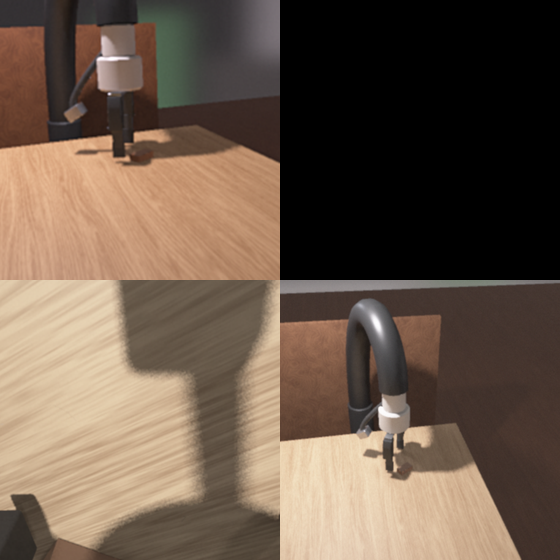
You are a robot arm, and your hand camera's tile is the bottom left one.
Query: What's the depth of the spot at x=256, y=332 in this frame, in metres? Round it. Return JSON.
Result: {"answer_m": 0.07}
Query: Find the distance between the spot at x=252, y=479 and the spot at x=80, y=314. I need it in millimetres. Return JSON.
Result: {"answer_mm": 80}
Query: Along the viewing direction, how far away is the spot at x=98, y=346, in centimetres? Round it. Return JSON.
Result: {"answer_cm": 7}
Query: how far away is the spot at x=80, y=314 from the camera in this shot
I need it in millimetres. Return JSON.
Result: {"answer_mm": 70}
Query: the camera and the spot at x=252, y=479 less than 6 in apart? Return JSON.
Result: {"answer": true}
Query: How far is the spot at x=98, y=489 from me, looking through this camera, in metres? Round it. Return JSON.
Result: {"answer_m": 0.10}
